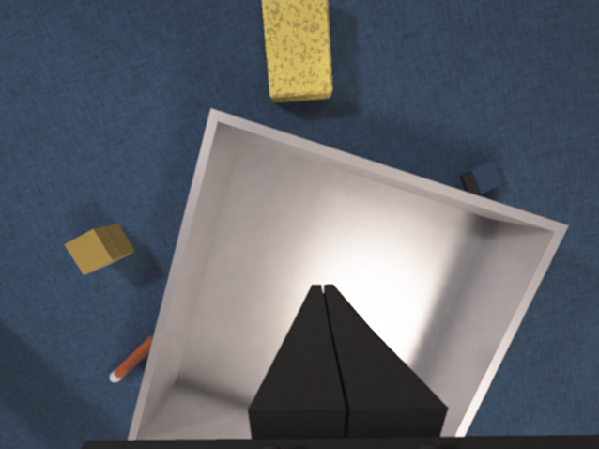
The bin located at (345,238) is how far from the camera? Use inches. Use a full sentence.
Looking through the camera, the bin located at (345,238) is about 11.2 in away.
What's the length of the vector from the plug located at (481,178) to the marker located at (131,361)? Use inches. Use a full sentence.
The plug located at (481,178) and the marker located at (131,361) are 16.7 in apart.
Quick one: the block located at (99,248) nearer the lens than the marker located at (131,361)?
yes
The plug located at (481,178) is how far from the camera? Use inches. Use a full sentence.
The camera depth at the plug located at (481,178) is 10.3 in.
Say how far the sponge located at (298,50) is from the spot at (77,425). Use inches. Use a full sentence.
The sponge located at (298,50) and the spot at (77,425) are 19.9 in apart.
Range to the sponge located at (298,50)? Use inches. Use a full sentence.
The camera sees the sponge located at (298,50) at a depth of 9.3 in.
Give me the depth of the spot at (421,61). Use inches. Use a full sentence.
From the viewpoint of this photo, the spot at (421,61) is 10.2 in away.
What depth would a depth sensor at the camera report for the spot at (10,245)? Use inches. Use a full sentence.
The depth of the spot at (10,245) is 11.9 in.
